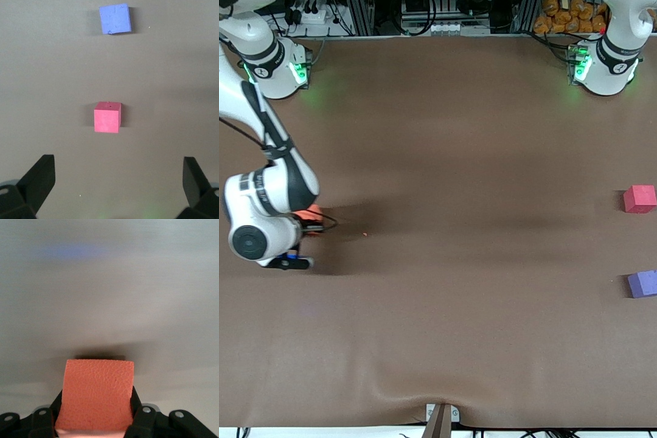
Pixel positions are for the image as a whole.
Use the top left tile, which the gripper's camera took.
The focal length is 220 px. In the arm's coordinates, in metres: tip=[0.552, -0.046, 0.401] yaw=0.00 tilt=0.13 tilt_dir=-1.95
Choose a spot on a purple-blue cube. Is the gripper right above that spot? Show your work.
Purple-blue cube: pixel (114, 19)
Spot straight below the gripper: (136, 78)
Offset right in the image ≈ -0.042 m
Offset up in the image ≈ 0.141 m
Image right, in the arm's axes = (cos(yaw), sin(yaw)) = (cos(0.00), sin(0.00)) = (1.000, 0.000)
Image up, in the arm's axes = (-sin(yaw), cos(yaw)) = (0.000, 1.000)
Move = offset right × image right + offset up × image up = -0.042 × (1.000, 0.000) + 0.141 × (0.000, 1.000) = (-0.042, 0.141) m
New position = tip + move = (0.552, -0.046) + (-0.042, 0.141) = (0.510, 0.095) m
Length of the move = √((-0.042)² + 0.141²) = 0.147 m
Lined up (within 0.02 m)? 0.147 ≥ 0.02, so no
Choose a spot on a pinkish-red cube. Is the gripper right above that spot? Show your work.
Pinkish-red cube: pixel (107, 118)
Spot straight below the gripper: (136, 78)
Offset right in the image ≈ -0.069 m
Offset up in the image ≈ -0.087 m
Image right, in the arm's axes = (cos(yaw), sin(yaw)) = (cos(0.00), sin(0.00)) = (1.000, 0.000)
Image up, in the arm's axes = (-sin(yaw), cos(yaw)) = (0.000, 1.000)
Move = offset right × image right + offset up × image up = -0.069 × (1.000, 0.000) + (-0.087) × (0.000, 1.000) = (-0.069, -0.087) m
New position = tip + move = (0.552, -0.046) + (-0.069, -0.087) = (0.483, -0.133) m
Length of the move = √((-0.069)² + (-0.087)²) = 0.111 m
Lined up (within 0.02 m)? 0.111 ≥ 0.02, so no
